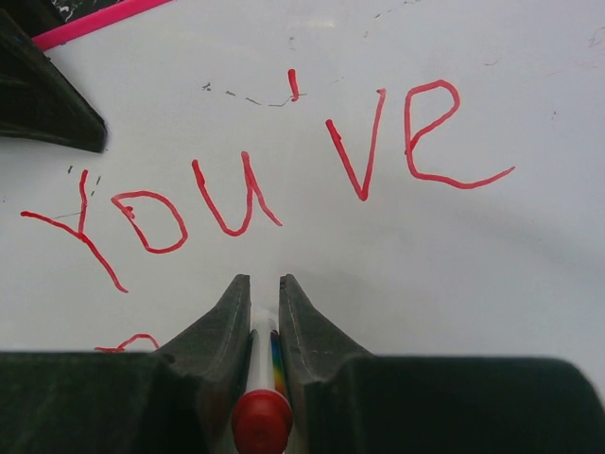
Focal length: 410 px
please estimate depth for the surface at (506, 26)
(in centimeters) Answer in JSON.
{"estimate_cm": 16.1}
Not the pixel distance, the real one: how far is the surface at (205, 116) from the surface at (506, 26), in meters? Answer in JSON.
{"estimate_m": 0.123}
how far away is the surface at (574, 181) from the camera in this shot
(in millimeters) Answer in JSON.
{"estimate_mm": 184}
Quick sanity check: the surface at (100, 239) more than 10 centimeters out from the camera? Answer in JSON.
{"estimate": true}
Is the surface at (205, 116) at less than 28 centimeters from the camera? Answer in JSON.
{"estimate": true}
